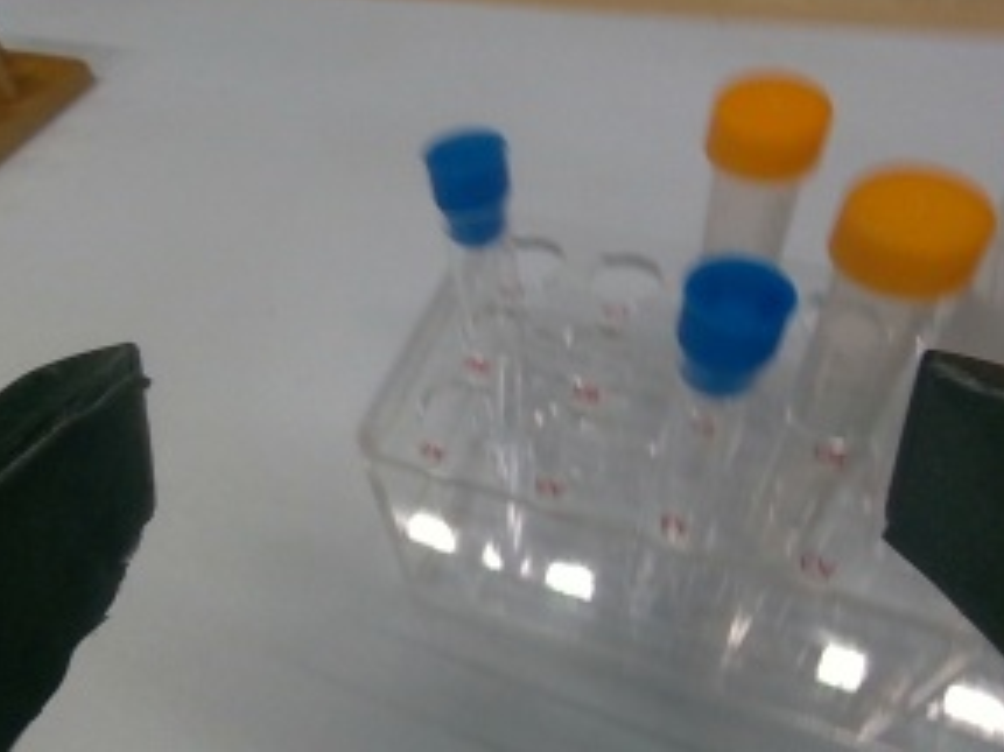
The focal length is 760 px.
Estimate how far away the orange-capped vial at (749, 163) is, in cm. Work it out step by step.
Real span ≈ 1.6 cm
Opposite edges: (709, 155), (801, 175)
Apparent span = √((801 - 709)² + (175 - 155)²) = 94 px
Distance = focal length · real span / apparent span = 760 · 1.6 / 94 = 12.9 cm
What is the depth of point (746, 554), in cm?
13.7
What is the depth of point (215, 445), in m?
0.25
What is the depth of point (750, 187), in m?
0.14
